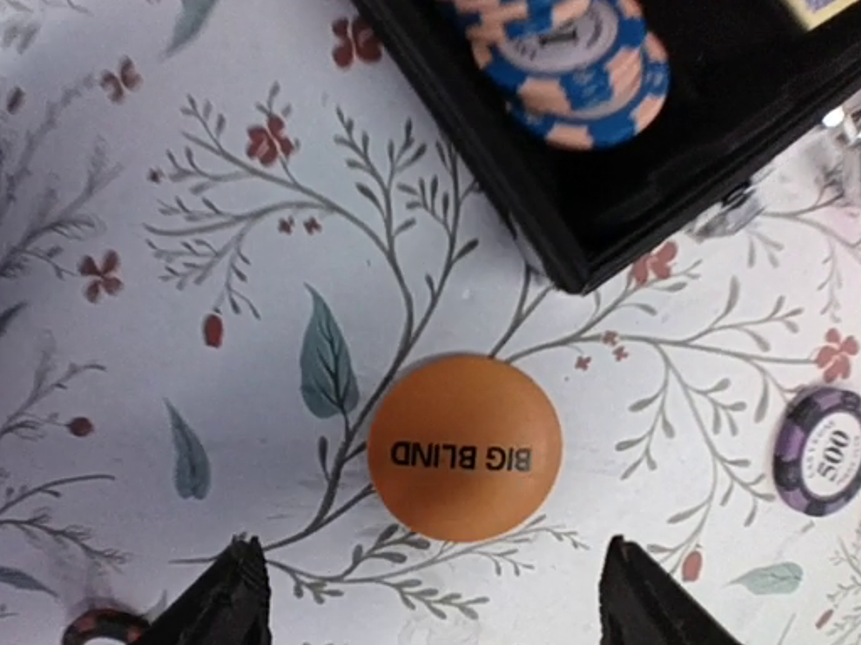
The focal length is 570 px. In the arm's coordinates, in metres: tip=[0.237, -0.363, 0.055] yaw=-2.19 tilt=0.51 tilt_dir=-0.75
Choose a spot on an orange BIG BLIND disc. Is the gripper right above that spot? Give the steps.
Orange BIG BLIND disc: pixel (467, 448)
Spot straight below the gripper: (423, 501)
Error right in the picture ≈ 0.011 m
Error up in the picture ≈ 0.014 m
Picture right, in the arm's axes = (cos(yaw), sin(yaw)) = (cos(-2.19), sin(-2.19)) = (-0.580, -0.814)
Picture up, in the arm's axes = (-sin(yaw), cos(yaw)) = (0.814, -0.580)
Move = error right · picture right + error up · picture up = 0.011 · (-0.580, -0.814) + 0.014 · (0.814, -0.580) = (0.005, -0.017) m
New position = tip + move = (0.237, -0.363) + (0.005, -0.017) = (0.242, -0.380) m
Length of the move = √(0.005² + (-0.017)²) = 0.018 m
Lined up (within 0.02 m)? 0.018 < 0.02, so yes
